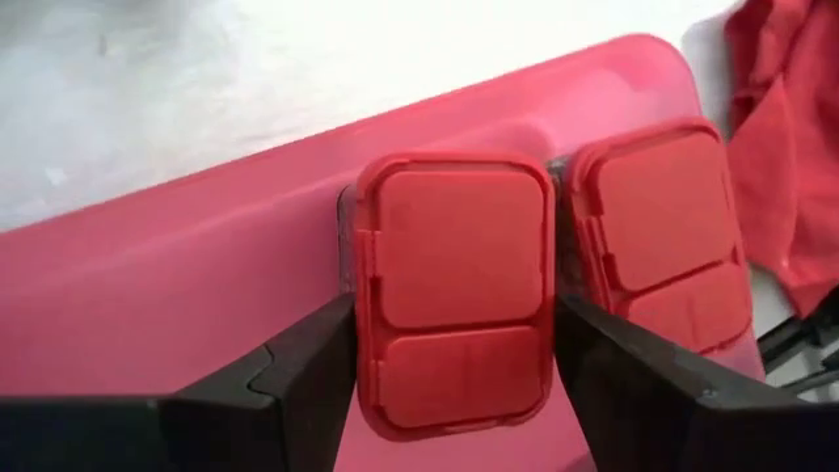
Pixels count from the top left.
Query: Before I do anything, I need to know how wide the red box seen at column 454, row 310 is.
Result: It's about 1.9 in across.
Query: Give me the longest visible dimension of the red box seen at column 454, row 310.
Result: It measures roughly 2.7 in.
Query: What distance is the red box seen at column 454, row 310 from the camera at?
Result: Close to 4.0 in.
